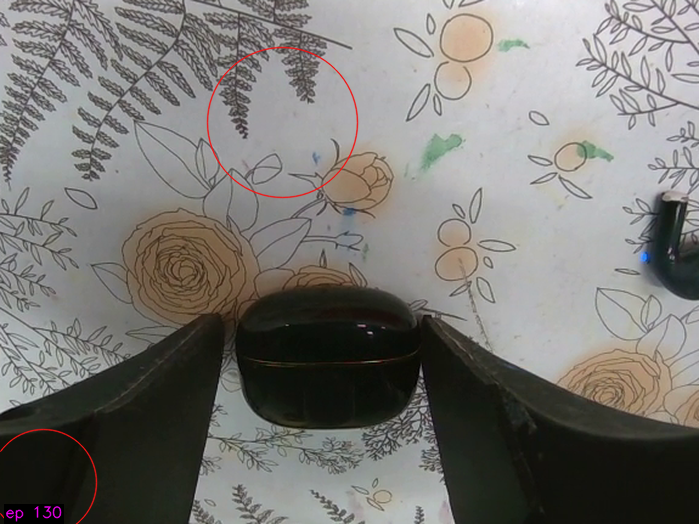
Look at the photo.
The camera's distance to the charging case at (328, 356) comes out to 5.1 inches.
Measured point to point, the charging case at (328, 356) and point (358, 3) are 3.5 inches apart.
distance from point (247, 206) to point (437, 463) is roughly 4.7 inches
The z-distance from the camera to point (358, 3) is 4.5 inches.
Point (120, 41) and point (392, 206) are 3.2 inches apart.
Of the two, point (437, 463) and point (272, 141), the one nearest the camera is point (272, 141).
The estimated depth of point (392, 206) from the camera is 5.3 inches.
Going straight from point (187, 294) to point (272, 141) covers 2.1 inches.
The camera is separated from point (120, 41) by 4.5 inches.
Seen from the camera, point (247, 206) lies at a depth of 5.2 inches.
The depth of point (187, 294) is 5.7 inches.
